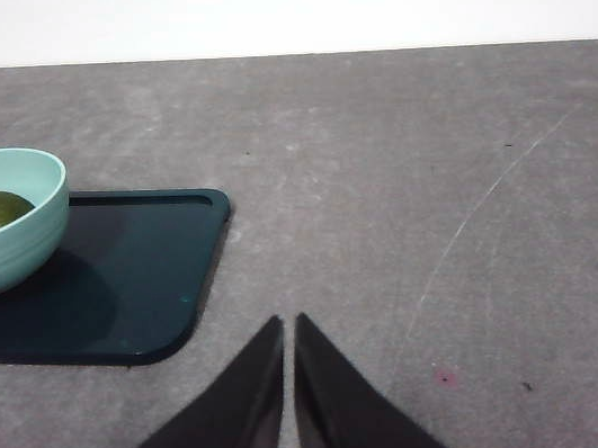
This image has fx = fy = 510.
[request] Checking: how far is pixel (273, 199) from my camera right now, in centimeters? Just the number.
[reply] 38.3
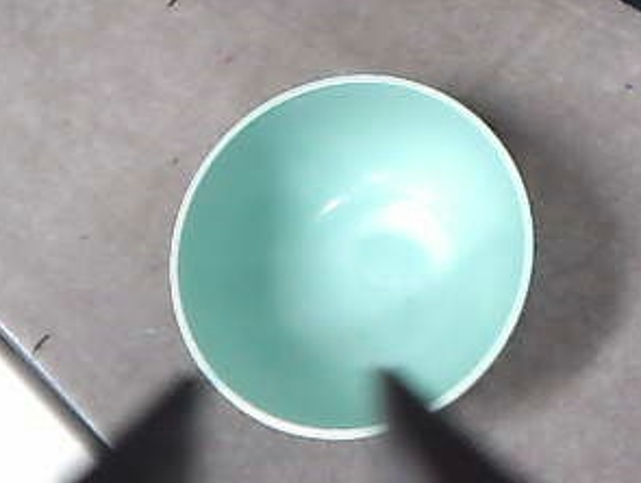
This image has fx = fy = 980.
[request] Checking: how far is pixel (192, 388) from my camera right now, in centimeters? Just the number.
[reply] 37.3
